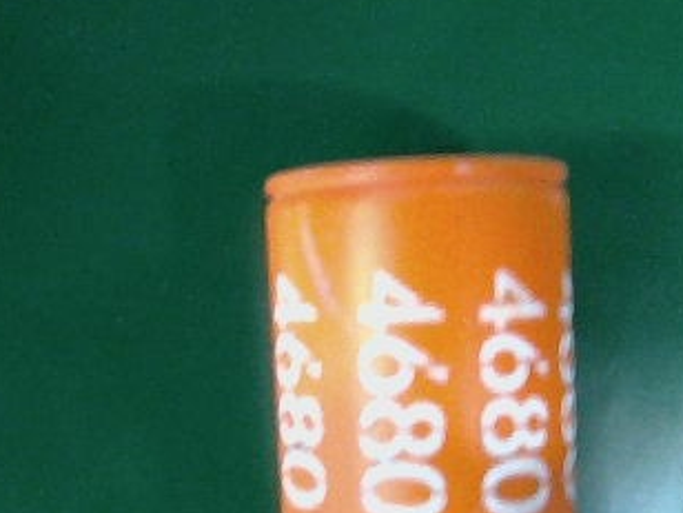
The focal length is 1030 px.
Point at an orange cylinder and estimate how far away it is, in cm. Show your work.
Position in the image: (418, 269)
Edge pixels: (279, 447), (572, 433)
Apparent size = √((572 − 279)² + (447 − 433)²) = 293 px
Physical size ≈ 4.1 cm
Depth = focal length × physical size ÷ apparent size = 1030 × 4.1 ÷ 293 = 14.4 cm
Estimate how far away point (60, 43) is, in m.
0.171
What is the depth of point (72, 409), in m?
0.178
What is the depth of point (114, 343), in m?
0.177
